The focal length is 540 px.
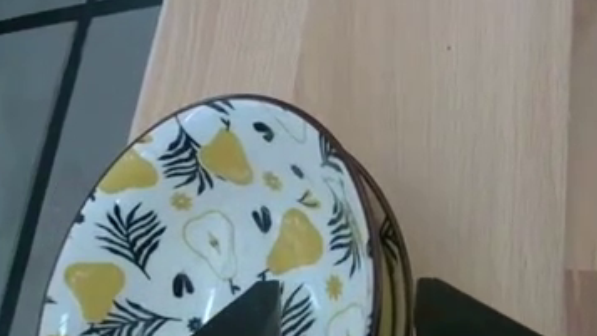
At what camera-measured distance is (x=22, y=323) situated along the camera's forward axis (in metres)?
1.714

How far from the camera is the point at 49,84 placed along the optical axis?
2.095 metres

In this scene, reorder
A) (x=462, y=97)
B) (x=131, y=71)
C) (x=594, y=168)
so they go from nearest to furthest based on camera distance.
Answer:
(x=462, y=97)
(x=594, y=168)
(x=131, y=71)

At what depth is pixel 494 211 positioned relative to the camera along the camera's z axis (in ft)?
0.599

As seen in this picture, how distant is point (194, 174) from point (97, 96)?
1882 mm

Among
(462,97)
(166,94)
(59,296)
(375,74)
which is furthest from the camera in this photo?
(166,94)

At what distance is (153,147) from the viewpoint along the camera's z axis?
176mm

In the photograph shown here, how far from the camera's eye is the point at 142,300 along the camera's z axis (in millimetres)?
186

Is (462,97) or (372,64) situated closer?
(462,97)

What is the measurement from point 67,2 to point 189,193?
2.327 meters

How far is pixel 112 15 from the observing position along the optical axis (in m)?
2.052

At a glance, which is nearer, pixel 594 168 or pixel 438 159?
pixel 438 159

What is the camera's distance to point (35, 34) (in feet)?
7.419

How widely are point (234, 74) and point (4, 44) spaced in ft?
8.124

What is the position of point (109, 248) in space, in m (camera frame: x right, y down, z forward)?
(-0.065, 0.028, 0.186)

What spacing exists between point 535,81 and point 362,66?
6.9 centimetres

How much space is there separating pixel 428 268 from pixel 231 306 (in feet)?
0.368

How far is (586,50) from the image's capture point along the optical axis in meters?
0.340

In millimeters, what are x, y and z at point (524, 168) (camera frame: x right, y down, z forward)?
(77, 0, 183)

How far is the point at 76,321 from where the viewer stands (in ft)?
0.590

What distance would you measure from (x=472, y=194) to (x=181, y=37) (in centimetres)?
17.5

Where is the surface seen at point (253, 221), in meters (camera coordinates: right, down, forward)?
(-0.015, 0.018, 0.178)

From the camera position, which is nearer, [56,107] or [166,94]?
[166,94]
